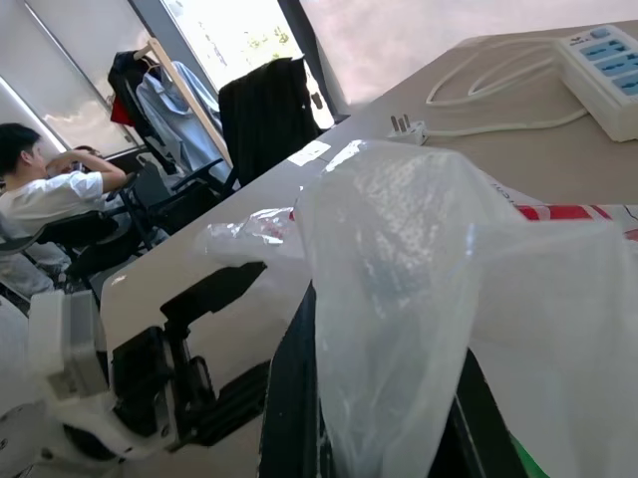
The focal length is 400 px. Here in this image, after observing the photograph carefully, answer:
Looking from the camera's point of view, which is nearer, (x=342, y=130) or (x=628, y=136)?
(x=628, y=136)

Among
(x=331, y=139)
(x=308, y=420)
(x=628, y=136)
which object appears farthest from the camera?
(x=331, y=139)

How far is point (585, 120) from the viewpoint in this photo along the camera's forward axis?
1.277 feet

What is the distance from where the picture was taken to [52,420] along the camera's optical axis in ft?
0.69

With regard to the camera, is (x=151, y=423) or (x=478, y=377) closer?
(x=478, y=377)

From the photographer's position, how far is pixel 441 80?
649mm

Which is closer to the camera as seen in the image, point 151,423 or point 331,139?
point 151,423

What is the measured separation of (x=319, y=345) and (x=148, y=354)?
0.19m

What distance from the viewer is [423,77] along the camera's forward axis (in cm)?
69.5

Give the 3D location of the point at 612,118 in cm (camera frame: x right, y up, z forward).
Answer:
(26.1, 10.7, 33.8)

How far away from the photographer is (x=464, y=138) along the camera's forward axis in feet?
1.56

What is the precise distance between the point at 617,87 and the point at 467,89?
0.857ft

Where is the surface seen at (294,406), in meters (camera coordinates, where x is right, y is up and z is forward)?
(-0.003, -0.026, 0.060)

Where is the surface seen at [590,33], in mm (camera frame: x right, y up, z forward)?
(296, 221, 413)

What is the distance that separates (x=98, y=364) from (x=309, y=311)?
0.553ft

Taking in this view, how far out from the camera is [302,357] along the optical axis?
0.07 meters

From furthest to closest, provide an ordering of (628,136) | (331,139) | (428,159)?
(331,139) > (628,136) > (428,159)

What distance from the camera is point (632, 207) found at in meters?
0.28

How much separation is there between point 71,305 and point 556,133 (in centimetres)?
44.5

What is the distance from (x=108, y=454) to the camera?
22.4 cm

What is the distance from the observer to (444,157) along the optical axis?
0.08m
